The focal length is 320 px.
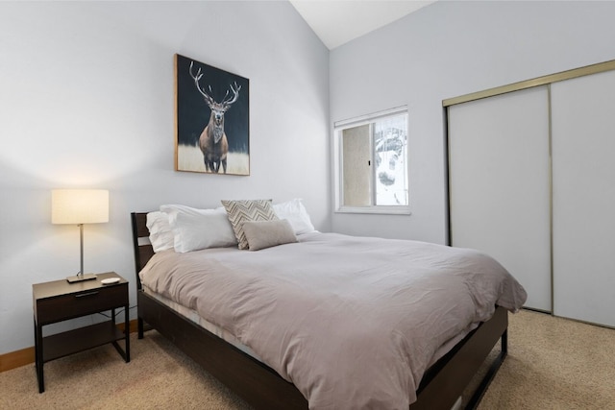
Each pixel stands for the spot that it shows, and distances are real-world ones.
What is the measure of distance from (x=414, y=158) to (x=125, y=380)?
10.3ft

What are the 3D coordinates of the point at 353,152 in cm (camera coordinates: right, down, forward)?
(61, -71, 422)

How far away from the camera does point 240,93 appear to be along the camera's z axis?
10.5ft

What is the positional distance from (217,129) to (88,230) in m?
1.37

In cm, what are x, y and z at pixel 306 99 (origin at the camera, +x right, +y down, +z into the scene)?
(-2, -132, 393)

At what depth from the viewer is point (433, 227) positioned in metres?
3.30

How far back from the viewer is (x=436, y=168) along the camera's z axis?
3273 mm

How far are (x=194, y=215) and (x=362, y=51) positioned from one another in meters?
2.88

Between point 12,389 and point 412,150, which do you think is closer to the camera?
point 12,389

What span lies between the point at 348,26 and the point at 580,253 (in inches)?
130

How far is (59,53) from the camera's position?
2.15 metres

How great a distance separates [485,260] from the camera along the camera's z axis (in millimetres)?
1857

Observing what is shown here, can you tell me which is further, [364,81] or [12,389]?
[364,81]

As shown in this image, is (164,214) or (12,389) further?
(164,214)

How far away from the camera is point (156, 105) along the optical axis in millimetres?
2613

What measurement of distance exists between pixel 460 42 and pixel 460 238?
192cm

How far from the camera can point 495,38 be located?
2863 millimetres

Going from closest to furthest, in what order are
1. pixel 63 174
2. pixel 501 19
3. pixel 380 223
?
pixel 63 174 → pixel 501 19 → pixel 380 223

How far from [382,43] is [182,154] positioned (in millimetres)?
2607

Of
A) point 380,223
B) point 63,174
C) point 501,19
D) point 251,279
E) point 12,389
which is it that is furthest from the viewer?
point 380,223

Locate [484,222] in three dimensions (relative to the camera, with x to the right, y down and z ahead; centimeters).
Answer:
(169, 16, 301)

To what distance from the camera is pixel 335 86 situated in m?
4.19

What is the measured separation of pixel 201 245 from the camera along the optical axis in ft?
7.48
